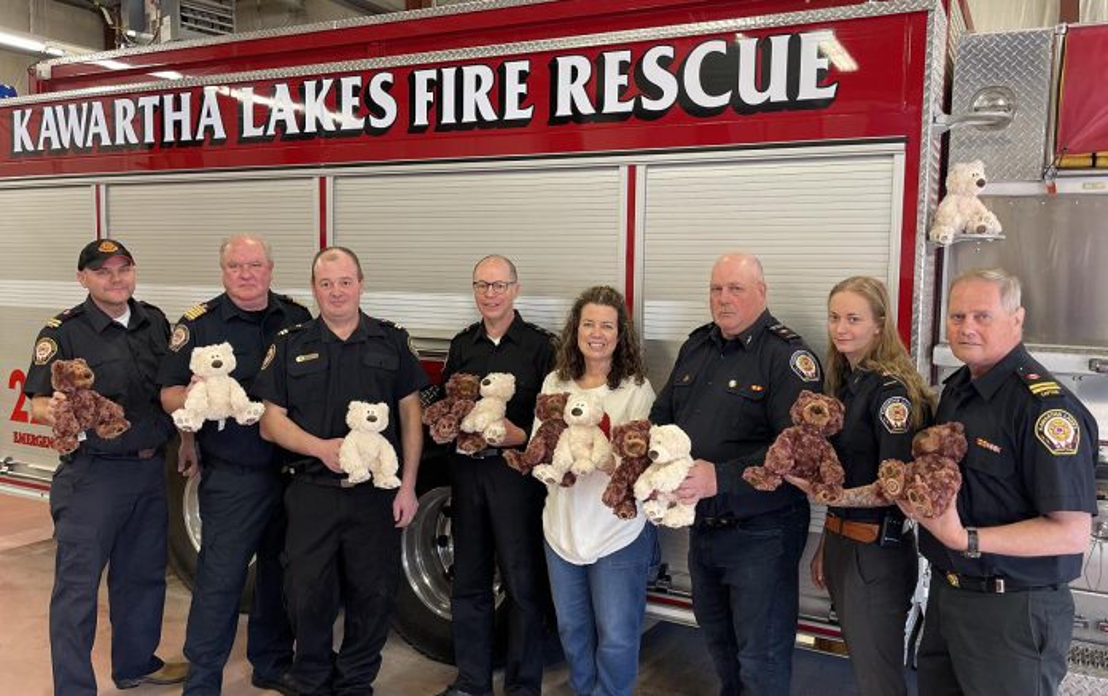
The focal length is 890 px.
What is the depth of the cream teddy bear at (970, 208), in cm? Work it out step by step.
Endpoints: (957, 162), (956, 239)
True size ≈ 29.8 cm
Size in the image = √((957 − 956)² + (239 − 162)²) = 77 px
Depth = focal length × true size ÷ size in the image = 890 × 29.8 ÷ 77 = 344.4 cm
